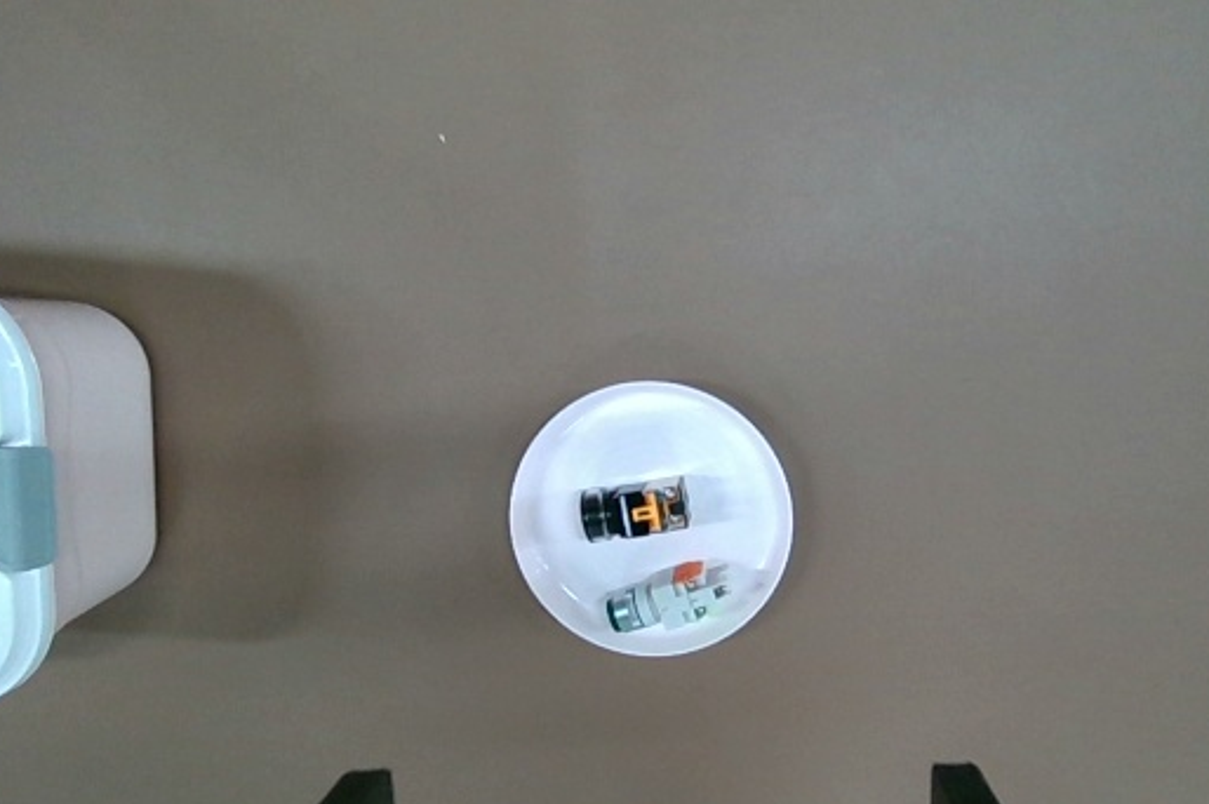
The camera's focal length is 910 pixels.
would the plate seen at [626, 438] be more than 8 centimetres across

yes

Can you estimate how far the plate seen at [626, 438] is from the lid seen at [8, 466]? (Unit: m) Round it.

I get 0.33 metres.

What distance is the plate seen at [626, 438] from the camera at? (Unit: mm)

Maybe 596 millimetres.

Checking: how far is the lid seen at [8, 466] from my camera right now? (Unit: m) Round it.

It's roughly 0.46 metres from the lens.

